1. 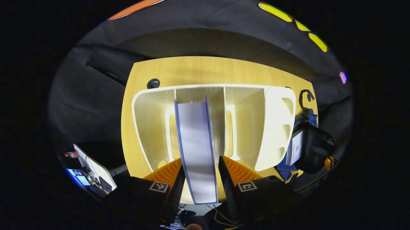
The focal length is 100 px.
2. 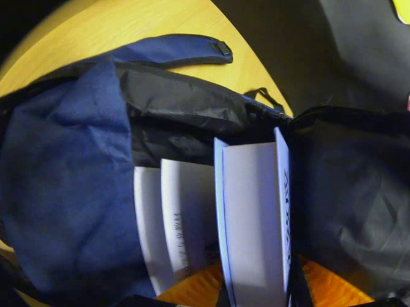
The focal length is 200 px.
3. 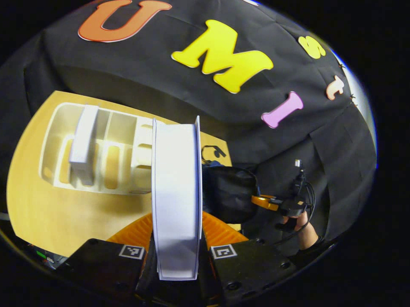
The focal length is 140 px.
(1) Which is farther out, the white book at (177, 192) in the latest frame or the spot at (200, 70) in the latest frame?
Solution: The spot at (200, 70) in the latest frame.
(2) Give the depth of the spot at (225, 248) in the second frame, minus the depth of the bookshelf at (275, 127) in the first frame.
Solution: -9.6 centimeters.
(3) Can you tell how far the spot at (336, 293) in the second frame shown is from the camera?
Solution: 5.6 centimeters.
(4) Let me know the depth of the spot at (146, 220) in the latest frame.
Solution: 11.0 centimeters.
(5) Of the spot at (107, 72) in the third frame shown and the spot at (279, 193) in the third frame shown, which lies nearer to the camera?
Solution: The spot at (107, 72) in the third frame shown.
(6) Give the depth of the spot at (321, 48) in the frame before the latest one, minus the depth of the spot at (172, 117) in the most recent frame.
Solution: -37.3 centimeters.
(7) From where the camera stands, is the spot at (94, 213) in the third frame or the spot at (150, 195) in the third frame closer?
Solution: The spot at (94, 213) in the third frame.
